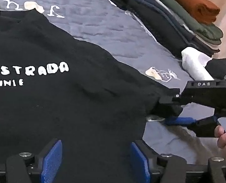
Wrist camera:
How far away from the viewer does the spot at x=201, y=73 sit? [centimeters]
69.0
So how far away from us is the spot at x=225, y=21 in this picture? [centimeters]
150.6
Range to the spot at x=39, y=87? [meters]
0.339
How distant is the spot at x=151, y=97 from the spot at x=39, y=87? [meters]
0.211
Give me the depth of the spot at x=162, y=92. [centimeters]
48.8
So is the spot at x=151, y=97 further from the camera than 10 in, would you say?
Yes.
